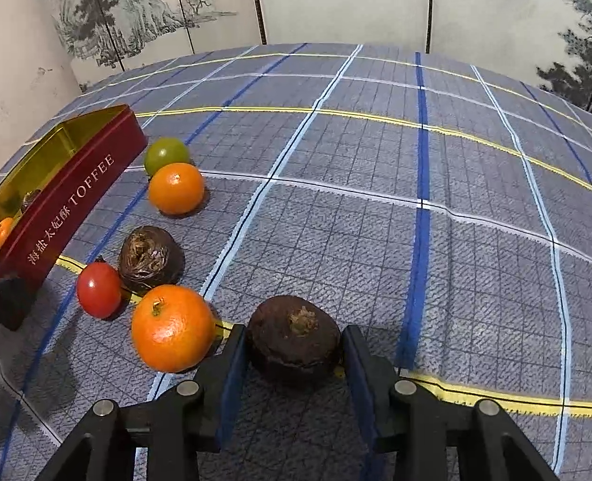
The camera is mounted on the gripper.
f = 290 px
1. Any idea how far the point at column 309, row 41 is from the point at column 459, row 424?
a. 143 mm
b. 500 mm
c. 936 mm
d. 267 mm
c. 936 mm
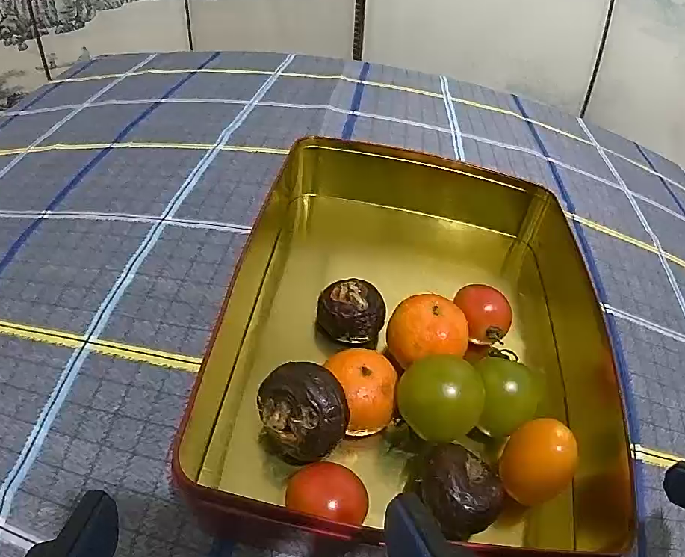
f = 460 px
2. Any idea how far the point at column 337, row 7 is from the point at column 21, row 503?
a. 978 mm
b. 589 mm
a. 978 mm
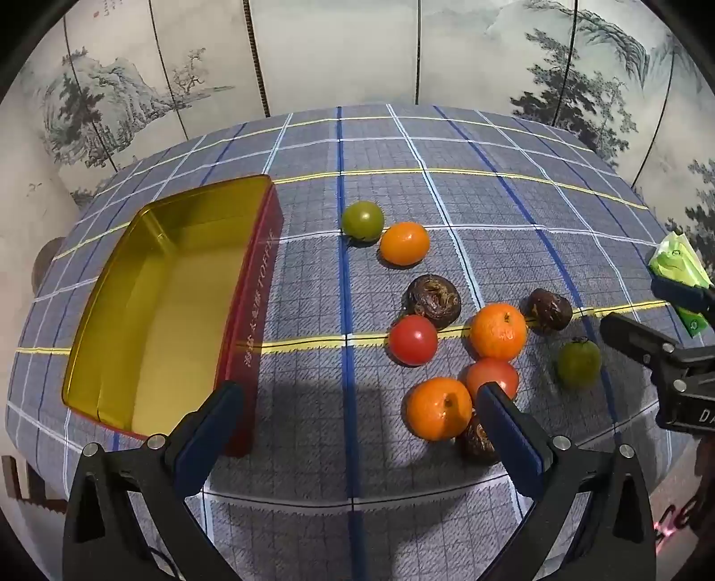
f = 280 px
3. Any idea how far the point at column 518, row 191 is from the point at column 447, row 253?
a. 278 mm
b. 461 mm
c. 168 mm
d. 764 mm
c. 168 mm
